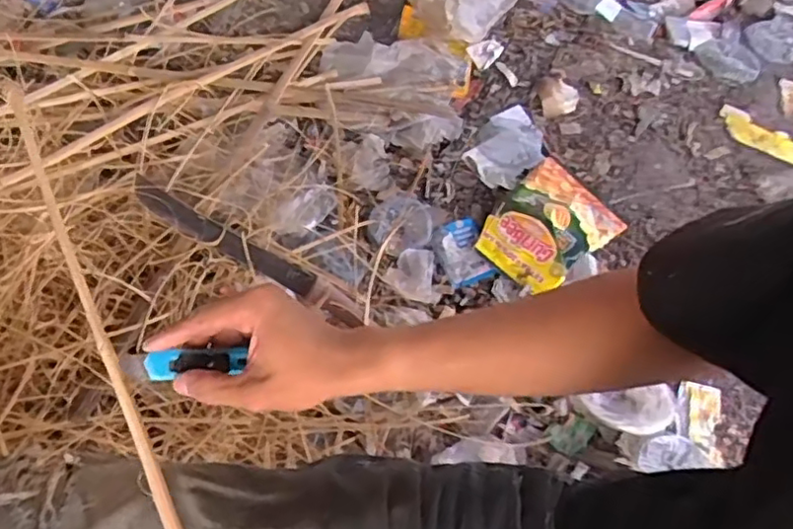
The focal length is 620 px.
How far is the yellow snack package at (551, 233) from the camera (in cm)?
88.6
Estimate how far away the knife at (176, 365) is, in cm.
46.9
